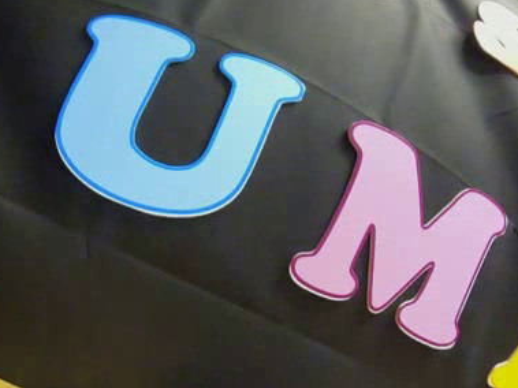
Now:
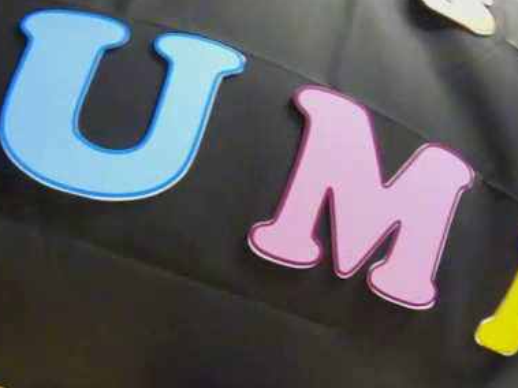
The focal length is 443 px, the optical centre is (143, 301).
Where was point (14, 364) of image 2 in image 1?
[39, 366]
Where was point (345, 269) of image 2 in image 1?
[376, 305]
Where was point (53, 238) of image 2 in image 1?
[97, 247]
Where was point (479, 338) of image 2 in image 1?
[491, 380]
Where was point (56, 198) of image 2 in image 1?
[105, 207]
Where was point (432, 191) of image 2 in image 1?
[467, 236]
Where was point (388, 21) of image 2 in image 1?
[443, 60]
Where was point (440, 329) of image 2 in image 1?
[457, 370]
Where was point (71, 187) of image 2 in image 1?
[122, 198]
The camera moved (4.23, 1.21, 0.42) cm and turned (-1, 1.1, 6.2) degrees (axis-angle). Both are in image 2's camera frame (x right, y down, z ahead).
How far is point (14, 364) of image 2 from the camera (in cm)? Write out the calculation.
Same point in image 1: (39, 366)
Lens distortion: too large to triangulate
Estimated depth ≈ 70.0 cm
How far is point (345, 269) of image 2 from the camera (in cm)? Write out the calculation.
Same point in image 1: (376, 305)
Lens distortion: too large to triangulate
Estimated depth ≈ 63.9 cm
